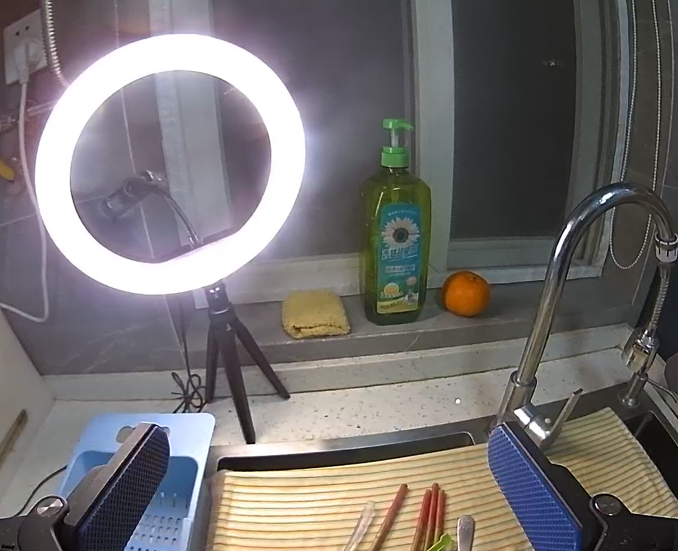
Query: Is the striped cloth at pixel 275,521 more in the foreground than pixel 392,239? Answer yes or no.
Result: yes
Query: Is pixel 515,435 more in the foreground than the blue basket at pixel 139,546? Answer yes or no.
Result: yes
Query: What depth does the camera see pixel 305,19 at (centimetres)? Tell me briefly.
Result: Pixel 305,19 lies at roughly 46.0cm from the camera.
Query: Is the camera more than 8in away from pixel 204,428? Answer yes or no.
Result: yes
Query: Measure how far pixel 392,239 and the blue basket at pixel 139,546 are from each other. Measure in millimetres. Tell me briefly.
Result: distance from pixel 392,239 to the blue basket at pixel 139,546 is roughly 484mm
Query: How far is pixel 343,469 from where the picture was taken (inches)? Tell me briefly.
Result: Seen from the camera, pixel 343,469 lies at a depth of 14.8in.
